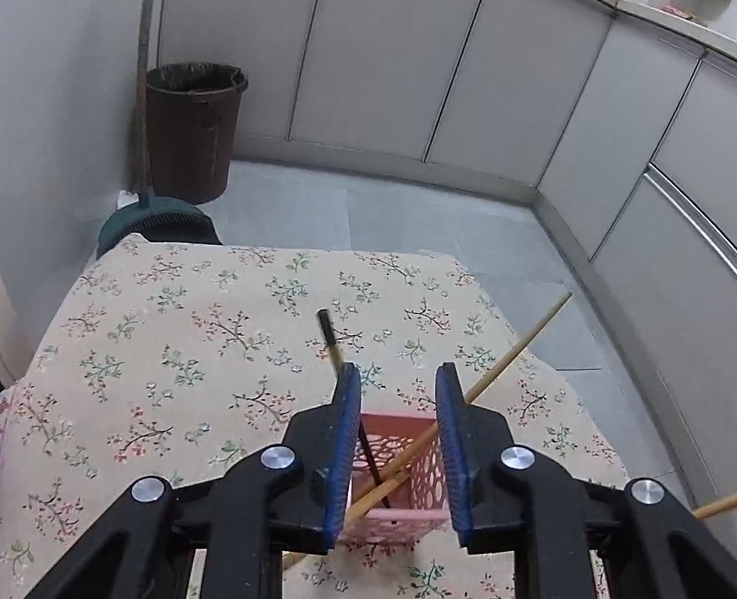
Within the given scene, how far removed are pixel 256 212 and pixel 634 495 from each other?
104.3 centimetres

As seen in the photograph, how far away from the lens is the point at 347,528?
0.257 meters

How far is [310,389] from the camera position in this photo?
0.388 metres

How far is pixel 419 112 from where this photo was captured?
1.113m

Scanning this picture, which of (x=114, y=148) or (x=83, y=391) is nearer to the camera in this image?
(x=83, y=391)

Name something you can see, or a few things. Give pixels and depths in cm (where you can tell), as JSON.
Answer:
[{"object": "brown bin", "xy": [192, 130], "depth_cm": 82.4}, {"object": "pale bamboo chopstick", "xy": [512, 356], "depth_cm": 26.7}, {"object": "pink basket", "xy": [401, 484]}, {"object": "dark chopstick", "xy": [335, 356]}]

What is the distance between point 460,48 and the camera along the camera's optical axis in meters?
0.977

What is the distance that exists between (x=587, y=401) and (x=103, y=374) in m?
0.865

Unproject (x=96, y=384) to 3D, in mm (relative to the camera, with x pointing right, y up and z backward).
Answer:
(-251, -81, -331)

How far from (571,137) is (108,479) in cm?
135.2

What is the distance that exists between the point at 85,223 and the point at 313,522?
2.959 feet

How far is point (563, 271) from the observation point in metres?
1.155

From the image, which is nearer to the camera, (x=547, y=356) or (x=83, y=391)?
(x=83, y=391)

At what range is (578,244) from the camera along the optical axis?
1.103 meters

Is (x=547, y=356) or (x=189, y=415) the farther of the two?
(x=547, y=356)

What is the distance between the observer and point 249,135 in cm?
111.3

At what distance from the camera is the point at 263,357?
0.401m

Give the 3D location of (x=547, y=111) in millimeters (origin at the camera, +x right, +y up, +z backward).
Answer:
(534, 563, -1119)
